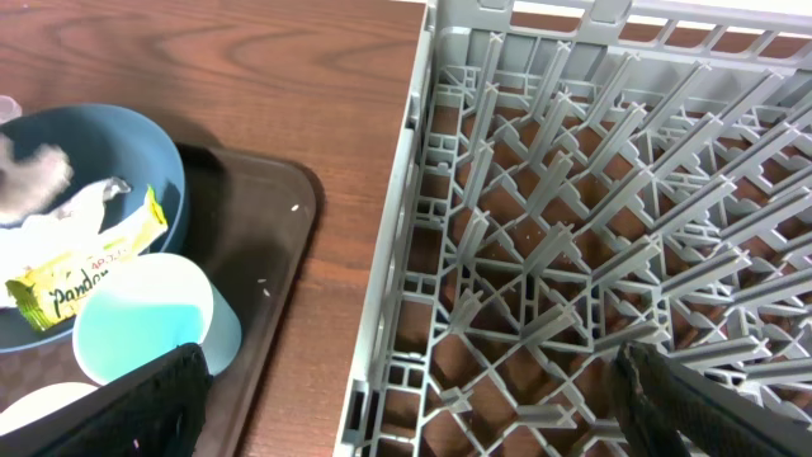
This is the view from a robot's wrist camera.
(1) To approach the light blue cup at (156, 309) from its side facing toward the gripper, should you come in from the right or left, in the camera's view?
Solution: right
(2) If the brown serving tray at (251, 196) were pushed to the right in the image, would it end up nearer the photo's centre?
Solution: yes
